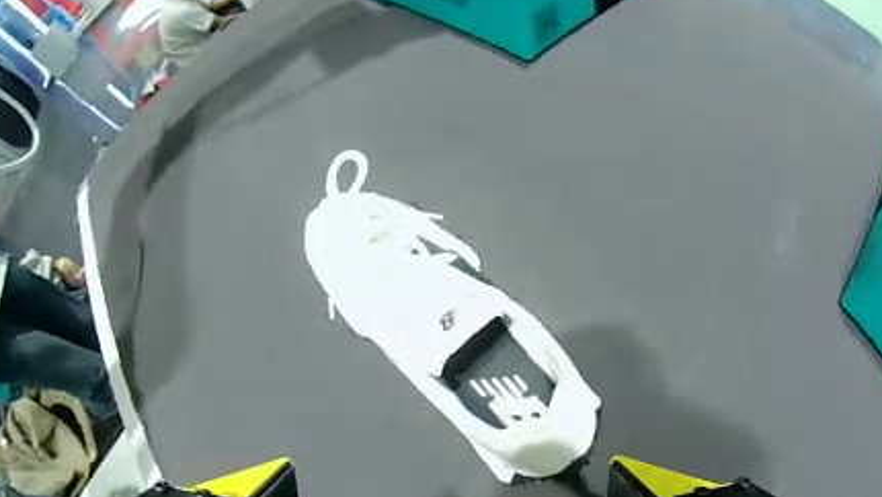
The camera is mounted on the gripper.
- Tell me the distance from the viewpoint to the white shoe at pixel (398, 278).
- 0.274m.
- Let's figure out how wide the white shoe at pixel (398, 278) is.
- 0.074m.
